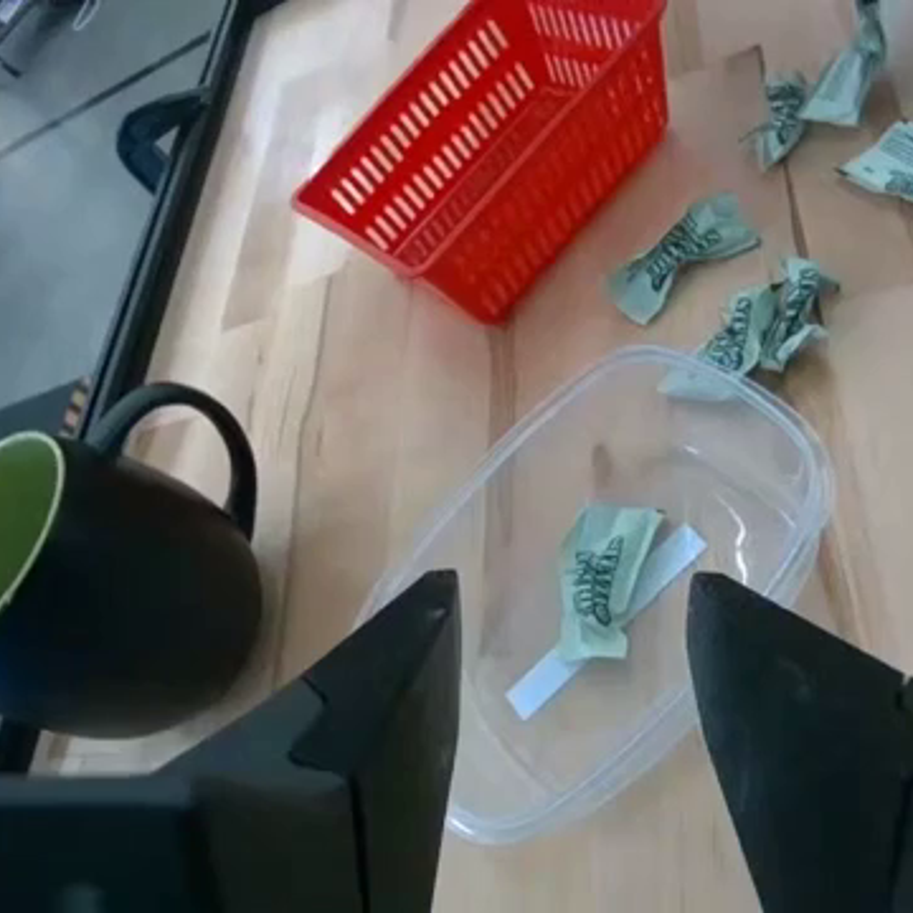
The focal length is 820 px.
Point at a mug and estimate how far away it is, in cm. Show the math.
Pixel: (74, 594)
Endpoints: (74, 440), (74, 734)
Size in the image = 734 - 440 = 294 px
Physical size ≈ 10.1 cm
Distance = focal length * physical size / size in the image = 820 * 10.1 / 294 = 28.2 cm
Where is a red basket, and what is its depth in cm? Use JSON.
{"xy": [508, 130], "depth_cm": 41.3}
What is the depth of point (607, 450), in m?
0.30
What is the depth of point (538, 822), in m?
0.25
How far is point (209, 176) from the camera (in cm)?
54.8
